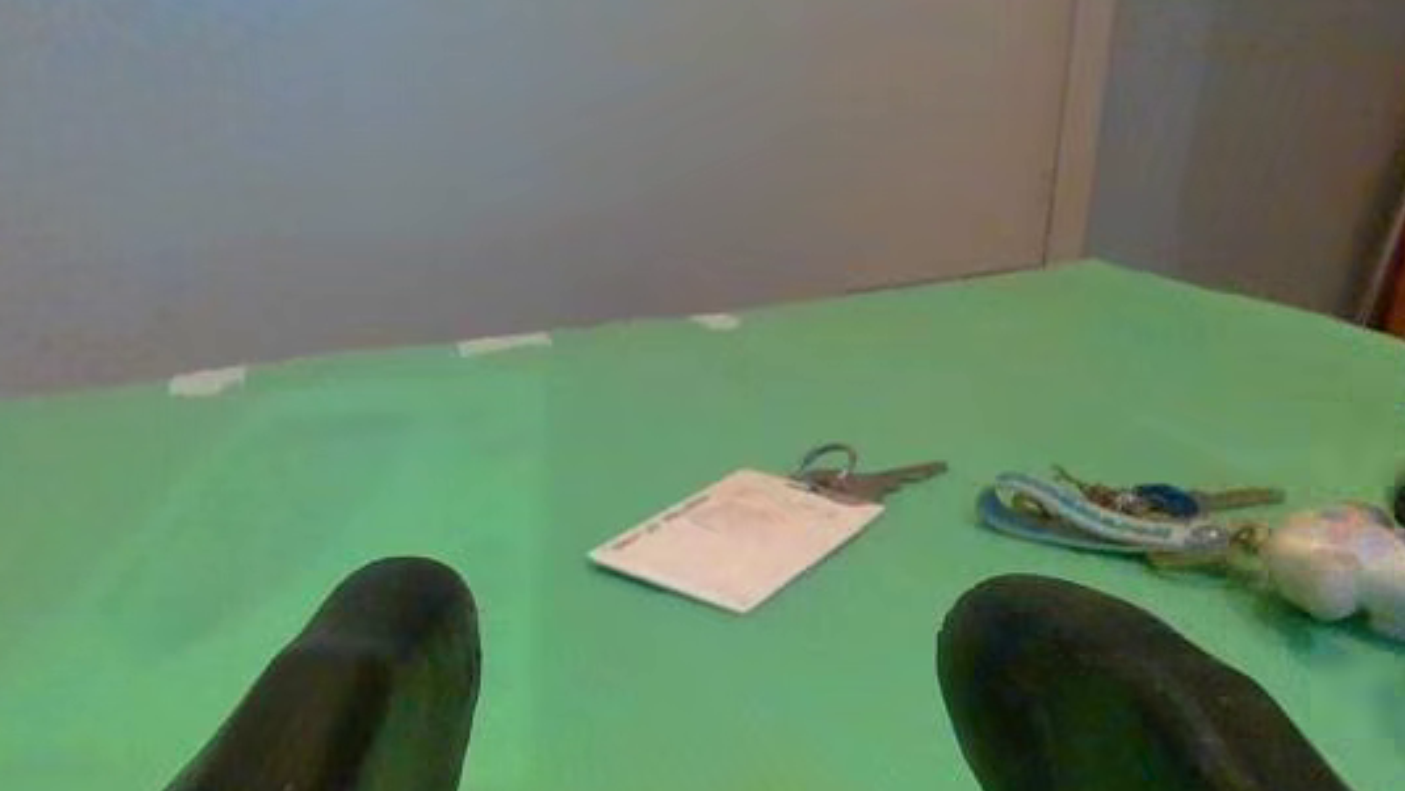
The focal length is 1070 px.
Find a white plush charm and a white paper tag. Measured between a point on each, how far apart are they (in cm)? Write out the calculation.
White plush charm: pixel (1340, 561), depth ≈ 23.1 cm
White paper tag: pixel (734, 542), depth ≈ 29.4 cm
Gap across the image ≈ 12.7 cm
Depth gap = 29.4 − 23.1 = 6.3 cm
Straight-line distance = √(gap across the image² + depth gap²) = √(12.7² + 6.3²) = 14.2 cm
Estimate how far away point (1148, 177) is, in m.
0.848
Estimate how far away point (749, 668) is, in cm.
23.8
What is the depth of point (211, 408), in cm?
45.9
